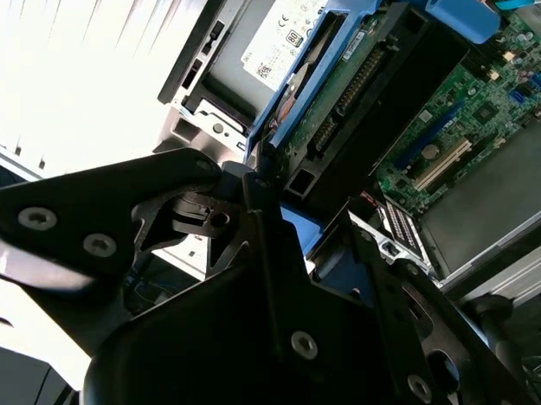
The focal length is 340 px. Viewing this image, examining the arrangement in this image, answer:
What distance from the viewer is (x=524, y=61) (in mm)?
379

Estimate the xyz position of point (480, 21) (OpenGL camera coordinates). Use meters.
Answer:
(0.062, 0.054, -0.101)

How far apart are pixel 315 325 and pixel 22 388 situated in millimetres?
1240

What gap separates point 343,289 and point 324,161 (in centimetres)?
4.5

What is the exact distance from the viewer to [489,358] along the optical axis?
9.8 centimetres

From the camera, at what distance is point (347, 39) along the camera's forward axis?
13.5 cm

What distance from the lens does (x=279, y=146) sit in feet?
0.514

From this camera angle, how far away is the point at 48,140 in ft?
1.702

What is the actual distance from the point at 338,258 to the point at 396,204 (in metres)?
0.387

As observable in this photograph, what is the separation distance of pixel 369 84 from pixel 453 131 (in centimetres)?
37.3

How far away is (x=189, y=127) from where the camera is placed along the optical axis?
44.4 cm

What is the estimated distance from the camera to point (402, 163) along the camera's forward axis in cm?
45.1

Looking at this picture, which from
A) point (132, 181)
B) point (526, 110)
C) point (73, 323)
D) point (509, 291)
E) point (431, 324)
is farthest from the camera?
point (509, 291)

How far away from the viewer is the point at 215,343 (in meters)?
0.066

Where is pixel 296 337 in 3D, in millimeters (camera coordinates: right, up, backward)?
(5, -27, -69)

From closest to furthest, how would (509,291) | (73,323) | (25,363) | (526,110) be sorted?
(73,323) → (526,110) → (509,291) → (25,363)

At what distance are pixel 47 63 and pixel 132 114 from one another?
127 mm

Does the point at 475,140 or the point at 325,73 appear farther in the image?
the point at 475,140

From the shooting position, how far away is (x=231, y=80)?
0.943ft

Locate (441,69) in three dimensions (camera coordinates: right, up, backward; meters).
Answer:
(0.054, 0.042, -0.108)

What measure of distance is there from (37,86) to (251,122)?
1.215 ft

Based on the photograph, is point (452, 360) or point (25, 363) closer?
point (452, 360)
